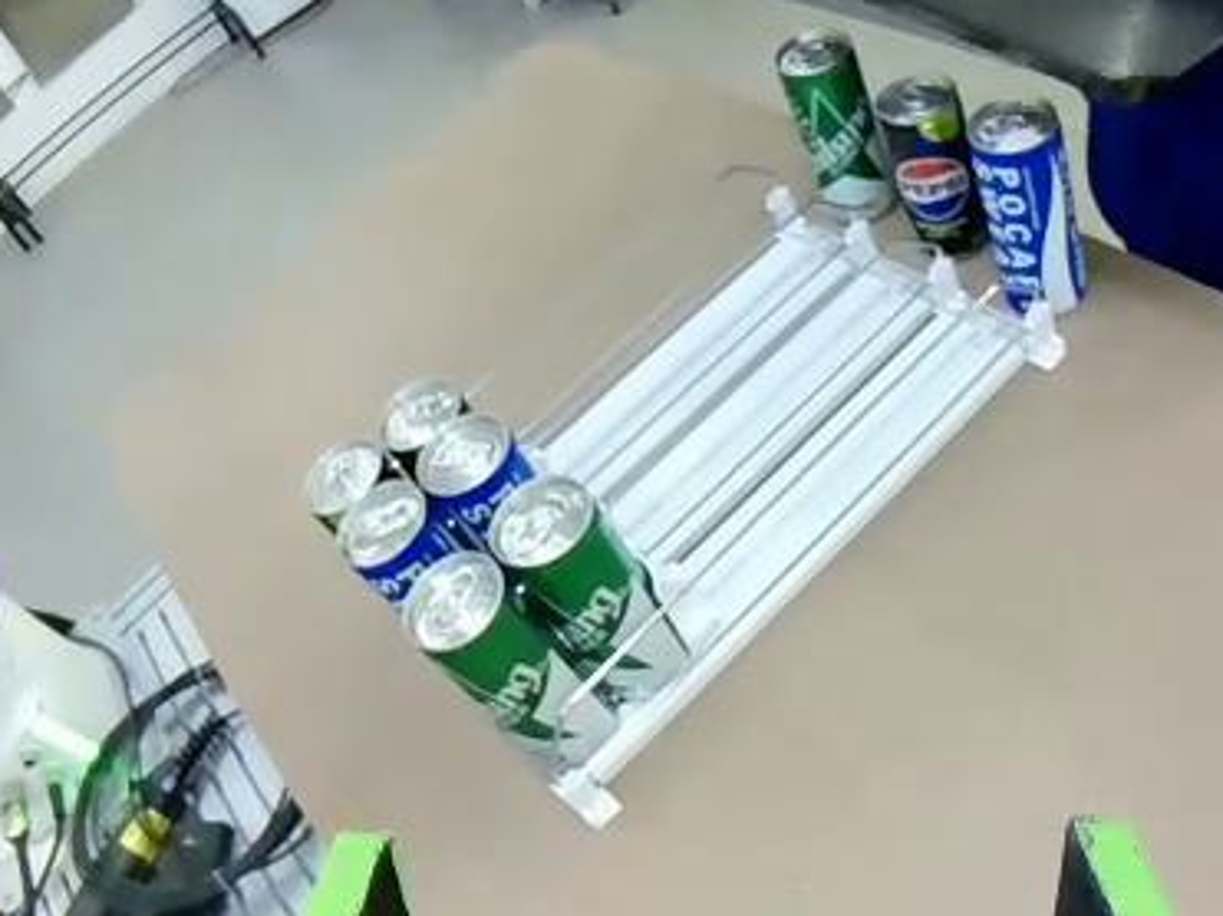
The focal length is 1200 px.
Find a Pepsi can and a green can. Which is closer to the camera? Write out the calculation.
Pepsi can: at (914, 113), depth ≈ 68.2 cm
Green can: at (463, 617), depth ≈ 51.9 cm
Depths: 51.9 < 68.2
Closer to the camera: green can
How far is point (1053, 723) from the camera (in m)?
0.56
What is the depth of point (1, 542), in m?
2.52
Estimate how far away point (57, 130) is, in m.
3.75
